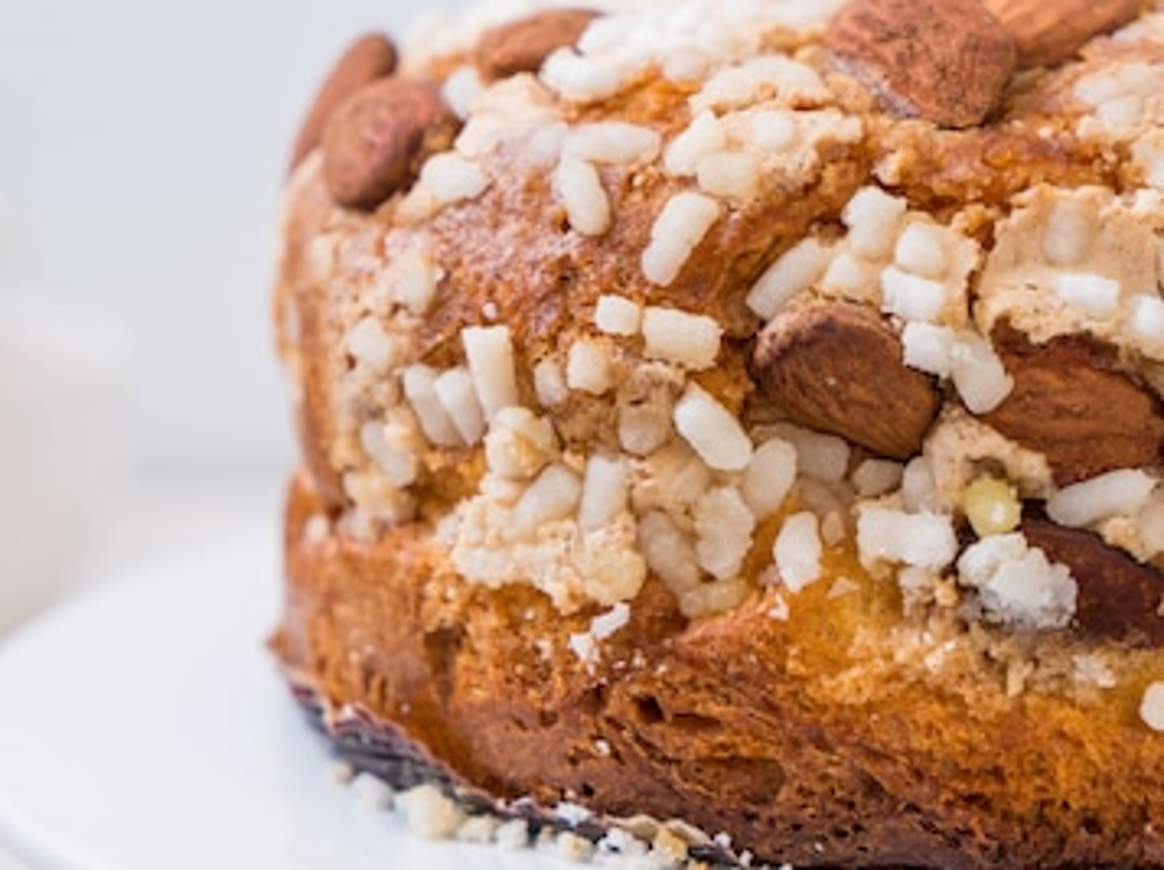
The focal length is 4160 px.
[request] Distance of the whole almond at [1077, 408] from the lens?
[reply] It's roughly 50.7 cm from the lens.
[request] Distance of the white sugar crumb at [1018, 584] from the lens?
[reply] It's roughly 50.9 cm from the lens.
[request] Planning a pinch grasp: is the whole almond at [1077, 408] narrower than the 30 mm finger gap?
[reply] yes
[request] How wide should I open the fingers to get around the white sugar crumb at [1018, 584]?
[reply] Looks like 1.0 cm.
